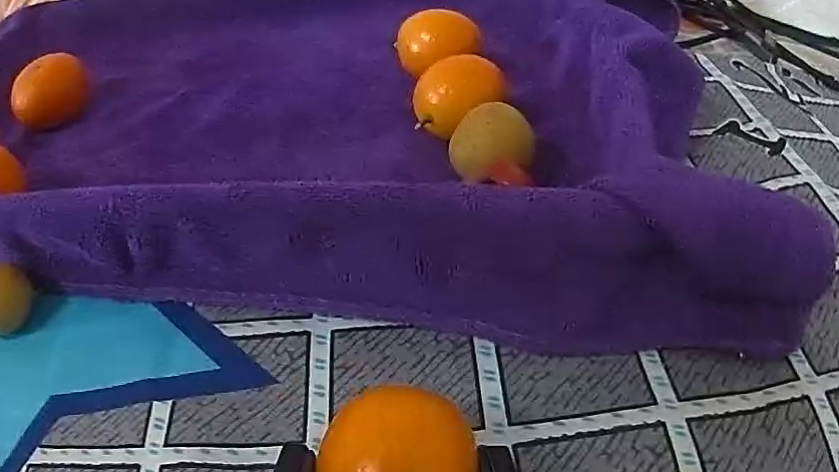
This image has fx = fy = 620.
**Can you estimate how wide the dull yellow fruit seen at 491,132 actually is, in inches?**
1.1 inches.

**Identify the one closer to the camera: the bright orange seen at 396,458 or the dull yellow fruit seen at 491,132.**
The bright orange.

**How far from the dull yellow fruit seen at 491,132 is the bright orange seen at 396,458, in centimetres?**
11.3 centimetres.

